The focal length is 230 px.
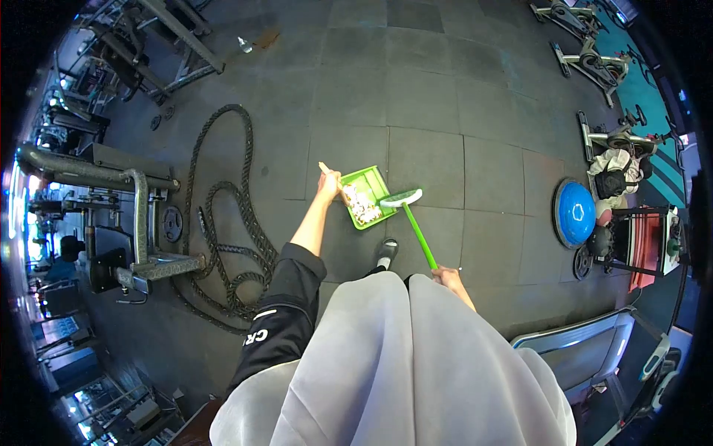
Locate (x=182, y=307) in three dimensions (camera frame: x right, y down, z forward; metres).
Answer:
(-1.566, 0.725, 1.530)

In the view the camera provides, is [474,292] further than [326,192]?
Yes

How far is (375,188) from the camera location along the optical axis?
4.372 feet

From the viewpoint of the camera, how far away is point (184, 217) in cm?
136.5

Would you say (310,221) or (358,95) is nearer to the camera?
(310,221)

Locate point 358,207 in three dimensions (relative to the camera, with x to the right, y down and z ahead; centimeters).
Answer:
(1.0, -11.6, 133.4)

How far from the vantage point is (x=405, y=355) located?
203 millimetres

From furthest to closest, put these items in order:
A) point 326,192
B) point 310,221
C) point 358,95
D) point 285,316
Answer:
point 358,95 → point 326,192 → point 310,221 → point 285,316

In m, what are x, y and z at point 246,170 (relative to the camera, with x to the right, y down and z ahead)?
(-0.720, -0.375, 1.344)

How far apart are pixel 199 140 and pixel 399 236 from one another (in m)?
1.601

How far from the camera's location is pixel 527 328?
45.60 inches

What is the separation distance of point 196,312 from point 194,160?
1.173 m

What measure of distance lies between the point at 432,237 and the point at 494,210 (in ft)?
1.490

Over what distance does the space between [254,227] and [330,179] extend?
3.272 feet

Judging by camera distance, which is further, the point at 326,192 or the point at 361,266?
the point at 361,266

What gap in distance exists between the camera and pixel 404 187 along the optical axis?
52.69 inches

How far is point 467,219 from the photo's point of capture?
1292mm

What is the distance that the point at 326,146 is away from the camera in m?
1.385

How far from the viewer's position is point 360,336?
25.4cm

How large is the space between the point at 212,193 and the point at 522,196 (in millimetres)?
2125

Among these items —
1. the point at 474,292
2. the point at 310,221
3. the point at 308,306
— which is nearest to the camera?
the point at 308,306

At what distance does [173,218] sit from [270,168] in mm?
937

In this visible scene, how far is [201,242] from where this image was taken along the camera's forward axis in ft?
4.396
